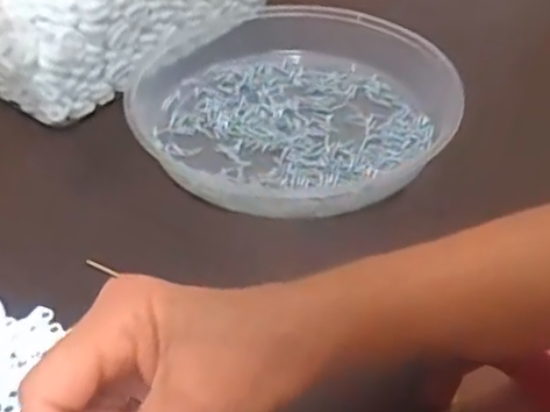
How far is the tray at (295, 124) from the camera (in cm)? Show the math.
Edges: (124, 111), (463, 111)
Real size ≈ 25.0 cm
Apparent size = 463 − 124 = 339 px
Focal length ≈ 680 px
Depth = focal length × real size / apparent size = 680 × 25.0 / 339 = 50.1 cm
